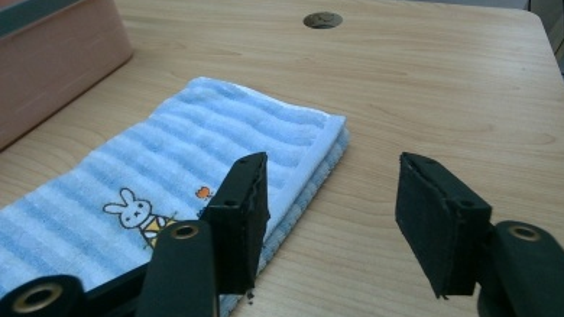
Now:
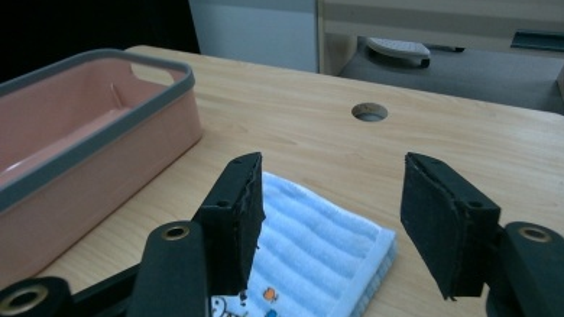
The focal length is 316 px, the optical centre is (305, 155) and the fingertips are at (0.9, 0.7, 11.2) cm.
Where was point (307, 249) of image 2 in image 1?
[247, 146]
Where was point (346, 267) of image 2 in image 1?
[290, 158]
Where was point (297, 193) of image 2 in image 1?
[236, 92]
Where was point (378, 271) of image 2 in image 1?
[326, 157]
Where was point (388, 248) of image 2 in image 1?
[337, 133]
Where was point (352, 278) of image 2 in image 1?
[296, 166]
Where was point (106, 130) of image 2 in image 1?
out of view
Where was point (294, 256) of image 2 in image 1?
[232, 153]
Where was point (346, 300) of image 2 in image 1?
[289, 187]
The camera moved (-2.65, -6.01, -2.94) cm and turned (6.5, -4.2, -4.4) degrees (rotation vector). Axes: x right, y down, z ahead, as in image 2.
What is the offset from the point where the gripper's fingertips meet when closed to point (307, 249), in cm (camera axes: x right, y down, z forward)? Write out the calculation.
Same point in image 1: (247, 146)
Lens distortion: small
Corrected for the turn = (247, 146) rotated by (-6.5, 4.2, 4.4) degrees = (270, 178)
Shift in y = 178 - 249 = -71 px
Pixels from centre = 178 - 155 = 23 px
Depth = (focal length * move down - pixels from centre * move ahead) / shift = (316 * (-6.01) - 23 * (-2.94)) / (-71) = (-1899.16 - (-67.62)) / (-71) = -1831.54 / (-71) = 25.8 cm
Right of the camera = (x - centre x) * depth / focal length = (307 - 305) * 25.8 / 316 = 0.2 cm
Down from the camera = (y - centre y) * depth / focal length = (249 - 155) * 25.8 / 316 = 7.7 cm
Offset = (right, down, depth) - fingertips = (0.2, 7.7, 25.8) - (0.9, 0.7, 11.2) = (-0.7, 7.0, 14.6) cm
Would closing now pinch that exact spot? no
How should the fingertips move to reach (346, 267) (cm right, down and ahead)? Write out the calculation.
Same point in image 1: (290, 158)
Lens distortion: small
Corrected for the turn = (290, 158) rotated by (-6.5, 4.2, 4.4) degrees = (312, 194)
Shift in y = 194 - 267 = -73 px
Pixels from centre = 194 - 155 = 39 px
Depth = (focal length * move down - pixels from centre * move ahead) / shift = (316 * (-6.01) - 39 * (-2.94)) / (-73) = (-1899.16 - (-114.66)) / (-73) = -1784.5 / (-73) = 24.4 cm
Right of the camera = (x - centre x) * depth / focal length = (346 - 305) * 24.4 / 316 = 3.2 cm
Down from the camera = (y - centre y) * depth / focal length = (267 - 155) * 24.4 / 316 = 8.6 cm
Offset = (right, down, depth) - fingertips = (3.2, 8.6, 24.4) - (0.9, 0.7, 11.2) = (2.3, 7.9, 13.2) cm
Would closing now pinch that exact spot? no
